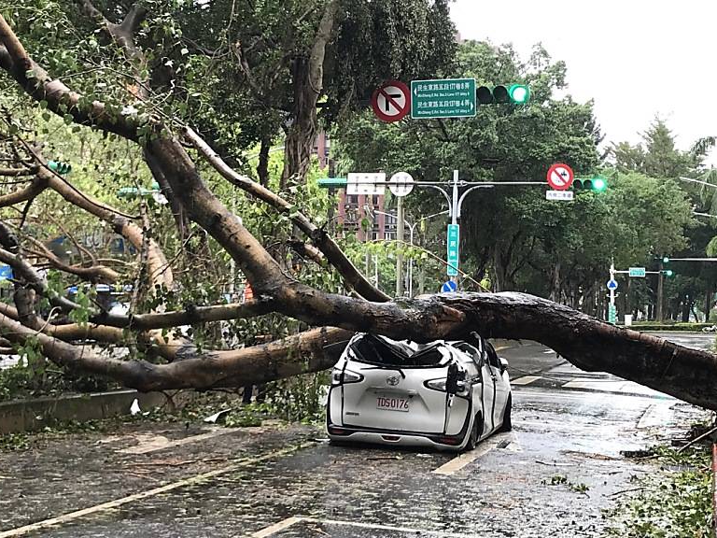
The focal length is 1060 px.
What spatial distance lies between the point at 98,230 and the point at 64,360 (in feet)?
43.3

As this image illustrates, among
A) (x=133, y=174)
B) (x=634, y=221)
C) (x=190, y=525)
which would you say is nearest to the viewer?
(x=190, y=525)

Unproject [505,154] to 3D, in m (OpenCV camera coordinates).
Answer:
(6.05, -4.71, 43.47)

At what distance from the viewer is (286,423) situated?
1539 centimetres

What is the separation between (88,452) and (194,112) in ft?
14.5

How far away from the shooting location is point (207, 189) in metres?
11.9

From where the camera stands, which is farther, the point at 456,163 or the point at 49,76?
the point at 456,163

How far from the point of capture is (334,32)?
22.5m

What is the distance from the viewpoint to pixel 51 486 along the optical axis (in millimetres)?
10105

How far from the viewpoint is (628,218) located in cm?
6467

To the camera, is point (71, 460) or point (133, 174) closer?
point (71, 460)

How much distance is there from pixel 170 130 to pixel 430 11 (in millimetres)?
13930

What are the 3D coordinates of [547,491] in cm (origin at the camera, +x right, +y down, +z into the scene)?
(183, 215, 1020)

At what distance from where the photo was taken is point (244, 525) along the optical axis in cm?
824

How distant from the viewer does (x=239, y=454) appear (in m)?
12.4

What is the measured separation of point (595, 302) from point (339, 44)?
58.8m

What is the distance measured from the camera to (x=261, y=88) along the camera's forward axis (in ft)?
75.3

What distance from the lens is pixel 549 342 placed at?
12.9m

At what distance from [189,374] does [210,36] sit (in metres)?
10.8

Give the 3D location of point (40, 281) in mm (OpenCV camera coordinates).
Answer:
(-3572, 142, 11960)

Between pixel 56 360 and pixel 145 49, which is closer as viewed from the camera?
pixel 56 360

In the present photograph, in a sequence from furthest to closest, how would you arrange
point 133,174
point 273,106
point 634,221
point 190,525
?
point 634,221, point 273,106, point 133,174, point 190,525

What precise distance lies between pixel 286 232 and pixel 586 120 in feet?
125
